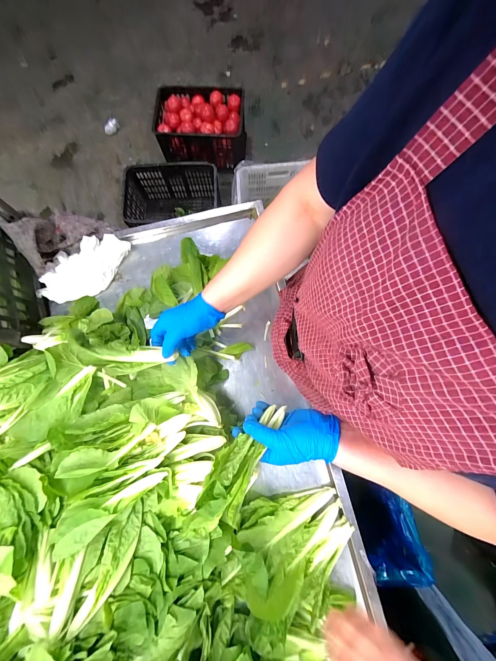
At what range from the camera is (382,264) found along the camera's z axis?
207mm

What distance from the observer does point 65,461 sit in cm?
39.9

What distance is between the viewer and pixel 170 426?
473 millimetres

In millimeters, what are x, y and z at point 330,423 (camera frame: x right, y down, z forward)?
(116, 130, 366)

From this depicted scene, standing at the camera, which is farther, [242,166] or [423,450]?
[242,166]

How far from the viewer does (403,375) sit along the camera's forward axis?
0.703 feet

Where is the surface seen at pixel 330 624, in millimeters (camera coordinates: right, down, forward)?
(120, 429, 382)

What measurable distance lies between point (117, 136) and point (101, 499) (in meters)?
2.00

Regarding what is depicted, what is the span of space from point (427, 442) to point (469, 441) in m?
0.03

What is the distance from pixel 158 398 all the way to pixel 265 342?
264 mm

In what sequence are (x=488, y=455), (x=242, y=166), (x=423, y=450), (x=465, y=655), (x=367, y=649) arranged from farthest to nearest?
(x=242, y=166)
(x=465, y=655)
(x=367, y=649)
(x=423, y=450)
(x=488, y=455)

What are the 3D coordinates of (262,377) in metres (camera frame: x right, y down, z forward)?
(0.034, 0.105, 0.588)

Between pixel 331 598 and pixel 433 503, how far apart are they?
1.135ft

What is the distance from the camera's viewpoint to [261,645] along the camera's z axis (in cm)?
44.1

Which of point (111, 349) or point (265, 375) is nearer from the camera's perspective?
point (111, 349)

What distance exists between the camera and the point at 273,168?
1.28 metres

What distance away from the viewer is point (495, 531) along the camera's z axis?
280 millimetres

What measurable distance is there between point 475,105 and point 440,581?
168.0cm

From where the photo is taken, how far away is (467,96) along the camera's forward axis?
0.15 metres

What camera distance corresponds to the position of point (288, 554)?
47.4 centimetres

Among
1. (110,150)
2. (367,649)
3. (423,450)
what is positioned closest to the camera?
(423,450)

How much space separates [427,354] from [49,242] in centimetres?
73.9

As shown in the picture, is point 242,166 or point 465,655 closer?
point 465,655
